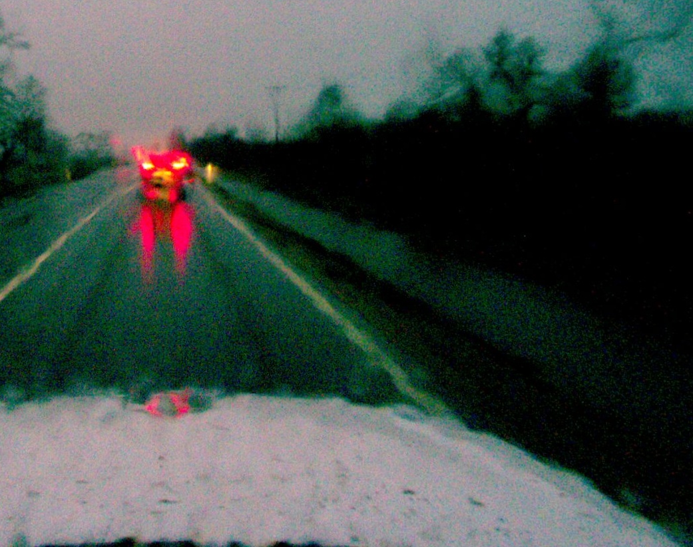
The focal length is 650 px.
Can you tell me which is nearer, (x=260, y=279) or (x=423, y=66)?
(x=260, y=279)

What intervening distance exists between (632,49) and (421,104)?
4.77 metres

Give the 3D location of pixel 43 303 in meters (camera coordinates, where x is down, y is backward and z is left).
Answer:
(0.39, -6.30, 3.06)

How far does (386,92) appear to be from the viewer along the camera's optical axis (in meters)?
17.4

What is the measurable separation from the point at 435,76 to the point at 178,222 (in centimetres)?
934

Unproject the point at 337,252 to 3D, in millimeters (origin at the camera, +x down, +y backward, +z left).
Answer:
(-322, -10881, 166)

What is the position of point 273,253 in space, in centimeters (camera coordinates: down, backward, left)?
(-24, -961, 104)

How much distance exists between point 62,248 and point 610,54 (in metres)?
11.8

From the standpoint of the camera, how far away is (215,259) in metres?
9.08

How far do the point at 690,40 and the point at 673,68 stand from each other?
39.8 inches

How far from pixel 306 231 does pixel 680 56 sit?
7.64 meters

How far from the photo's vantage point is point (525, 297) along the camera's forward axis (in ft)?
27.6

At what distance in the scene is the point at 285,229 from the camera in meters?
13.8

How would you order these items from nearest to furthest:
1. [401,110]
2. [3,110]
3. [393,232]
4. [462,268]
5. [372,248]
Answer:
[462,268], [372,248], [393,232], [401,110], [3,110]

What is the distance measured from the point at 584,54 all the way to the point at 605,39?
80cm

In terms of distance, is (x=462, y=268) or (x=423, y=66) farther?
(x=423, y=66)

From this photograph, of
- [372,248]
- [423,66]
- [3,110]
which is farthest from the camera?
[3,110]

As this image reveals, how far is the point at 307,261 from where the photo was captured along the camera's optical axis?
9.76 m

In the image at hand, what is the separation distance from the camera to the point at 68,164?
126ft

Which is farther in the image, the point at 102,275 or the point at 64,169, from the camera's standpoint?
the point at 64,169

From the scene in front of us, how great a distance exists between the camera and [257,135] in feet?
142

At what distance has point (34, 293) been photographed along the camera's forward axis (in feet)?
21.4

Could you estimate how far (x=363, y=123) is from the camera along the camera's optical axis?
82.0ft
